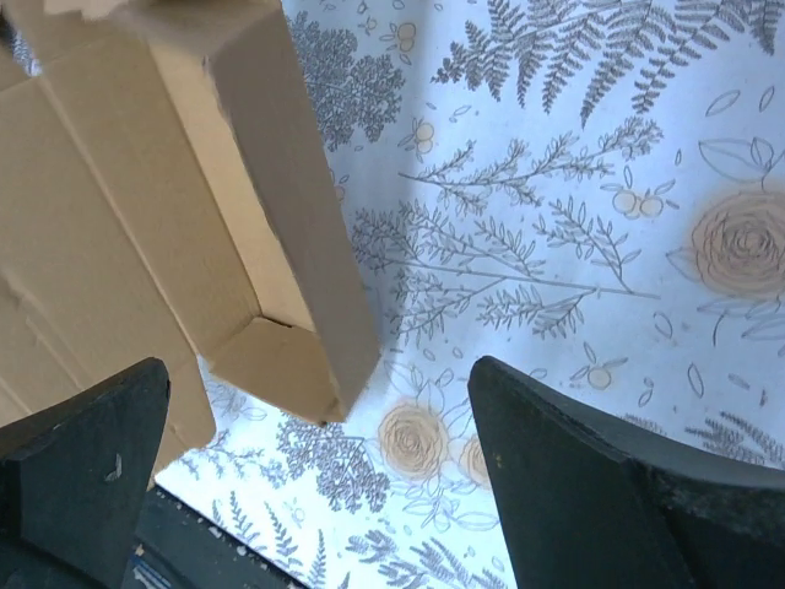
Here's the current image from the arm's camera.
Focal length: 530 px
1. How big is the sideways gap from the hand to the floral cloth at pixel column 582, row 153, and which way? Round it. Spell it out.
right twelve centimetres
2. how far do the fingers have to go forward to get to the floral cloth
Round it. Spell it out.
twelve centimetres
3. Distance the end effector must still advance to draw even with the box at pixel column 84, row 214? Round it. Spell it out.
ten centimetres
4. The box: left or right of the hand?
left
